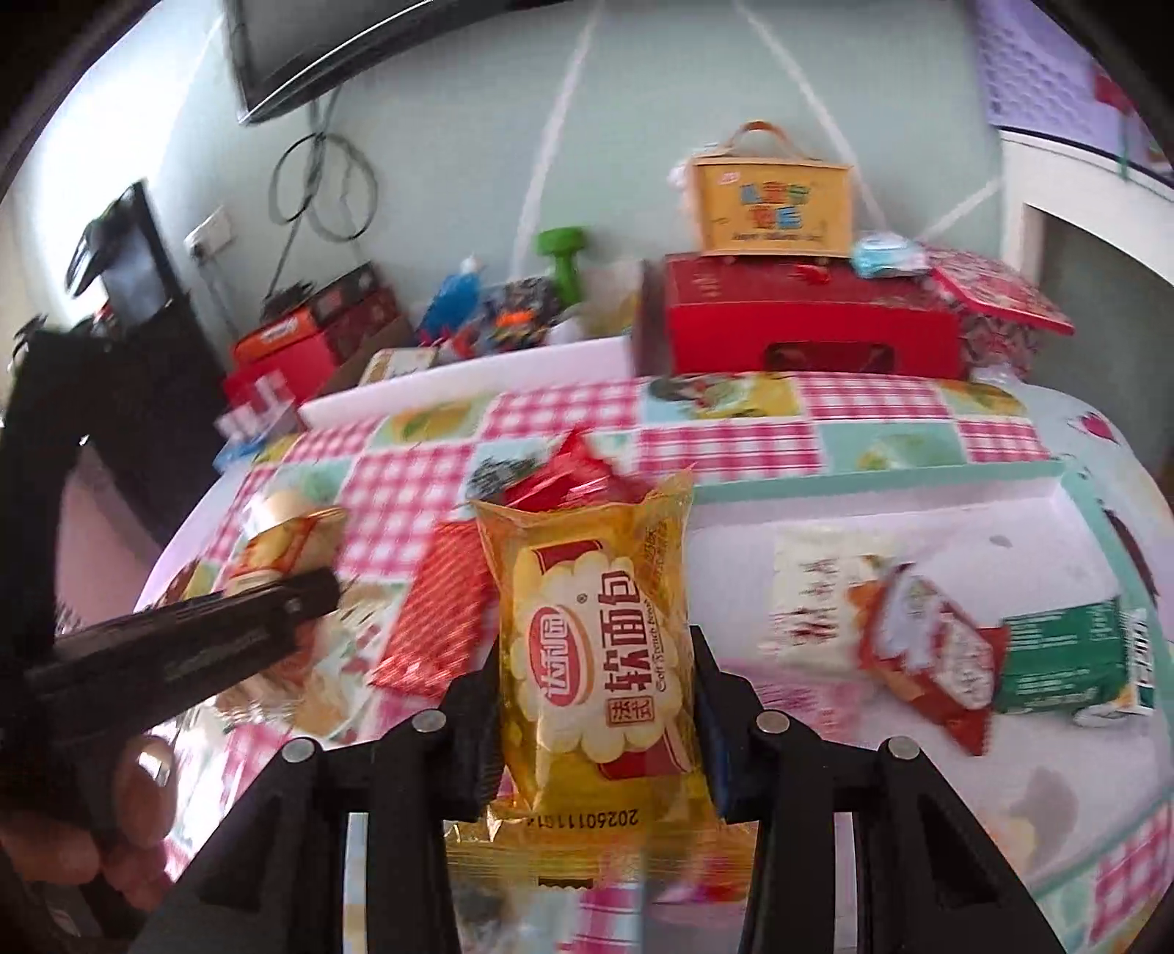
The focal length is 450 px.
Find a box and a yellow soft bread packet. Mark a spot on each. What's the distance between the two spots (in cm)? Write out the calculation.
Box: at (752, 207), depth ≈ 42.9 cm
Yellow soft bread packet: at (596, 650), depth ≈ 8.9 cm
Difference across the image ≈ 44.6 cm
Depth difference = 42.9 - 8.9 = 34.0 cm
Total distance = √(difference across the image² + depth difference²) = √(44.6² + 34.0²) = 56.1 cm
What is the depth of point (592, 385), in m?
0.37
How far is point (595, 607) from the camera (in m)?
0.09
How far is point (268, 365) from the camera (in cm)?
55.6
